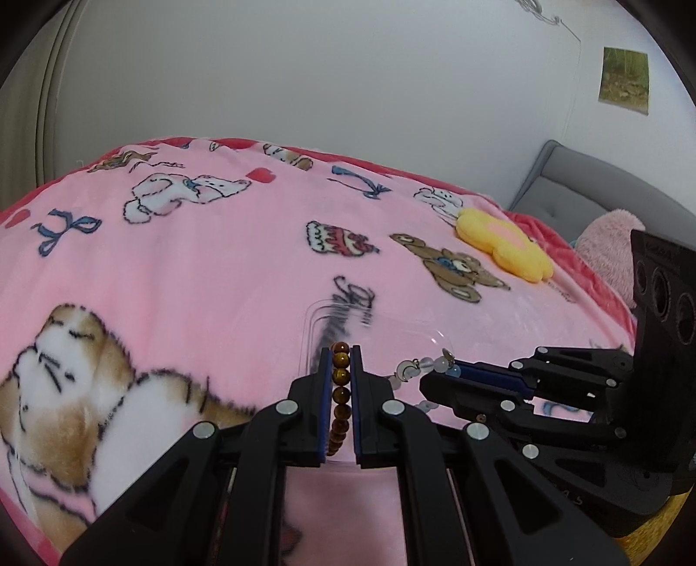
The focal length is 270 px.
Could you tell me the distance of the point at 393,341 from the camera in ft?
0.85

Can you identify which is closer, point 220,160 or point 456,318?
point 456,318

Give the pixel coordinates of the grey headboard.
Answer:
(579, 192)

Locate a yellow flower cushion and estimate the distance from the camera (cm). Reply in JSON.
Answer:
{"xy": [505, 246], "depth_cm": 54.2}

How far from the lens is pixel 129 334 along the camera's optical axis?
0.17 m

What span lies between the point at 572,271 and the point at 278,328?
3.013 feet

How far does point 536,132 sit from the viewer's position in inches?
40.88

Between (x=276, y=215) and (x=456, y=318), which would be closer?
(x=456, y=318)

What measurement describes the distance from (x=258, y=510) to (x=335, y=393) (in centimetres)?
6.4

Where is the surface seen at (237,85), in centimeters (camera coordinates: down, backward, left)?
(-92.9, -86.4, 48.4)

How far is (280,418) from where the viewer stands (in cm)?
7.4

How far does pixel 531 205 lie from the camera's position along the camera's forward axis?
1.16m

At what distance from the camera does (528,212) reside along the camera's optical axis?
1163 mm

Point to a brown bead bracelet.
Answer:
(340, 392)

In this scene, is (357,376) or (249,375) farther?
(249,375)

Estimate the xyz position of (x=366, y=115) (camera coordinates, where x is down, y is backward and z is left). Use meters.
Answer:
(-0.800, -1.016, -0.098)

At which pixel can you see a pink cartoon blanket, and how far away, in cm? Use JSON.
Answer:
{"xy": [196, 261], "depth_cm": 26.4}

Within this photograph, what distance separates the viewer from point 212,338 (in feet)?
0.66

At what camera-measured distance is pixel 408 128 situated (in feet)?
3.49

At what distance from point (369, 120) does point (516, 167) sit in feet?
2.95

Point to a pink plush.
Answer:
[609, 248]

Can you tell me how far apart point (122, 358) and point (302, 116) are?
47.01 inches
